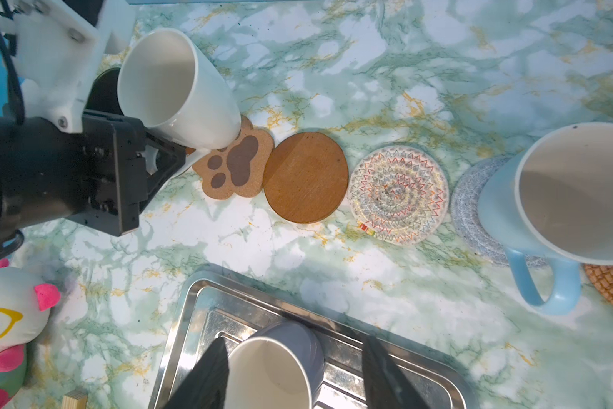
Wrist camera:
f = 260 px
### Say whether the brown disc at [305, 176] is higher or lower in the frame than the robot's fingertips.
higher

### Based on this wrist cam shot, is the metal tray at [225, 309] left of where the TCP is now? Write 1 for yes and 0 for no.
1

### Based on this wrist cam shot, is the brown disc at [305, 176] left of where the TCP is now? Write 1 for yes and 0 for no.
0

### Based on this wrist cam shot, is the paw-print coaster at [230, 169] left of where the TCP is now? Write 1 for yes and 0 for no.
1

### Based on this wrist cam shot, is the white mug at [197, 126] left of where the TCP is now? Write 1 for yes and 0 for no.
1

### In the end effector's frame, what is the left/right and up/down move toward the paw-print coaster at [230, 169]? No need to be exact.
0.08 meters left, 0.03 meters down

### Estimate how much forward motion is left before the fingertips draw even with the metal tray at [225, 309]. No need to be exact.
0.18 meters

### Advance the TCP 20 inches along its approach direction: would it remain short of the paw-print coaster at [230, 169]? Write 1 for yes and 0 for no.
0

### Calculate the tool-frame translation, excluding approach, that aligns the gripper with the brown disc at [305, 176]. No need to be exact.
0.02 meters right, 0.03 meters down

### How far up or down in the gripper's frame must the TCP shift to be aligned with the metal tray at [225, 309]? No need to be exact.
0.17 meters down

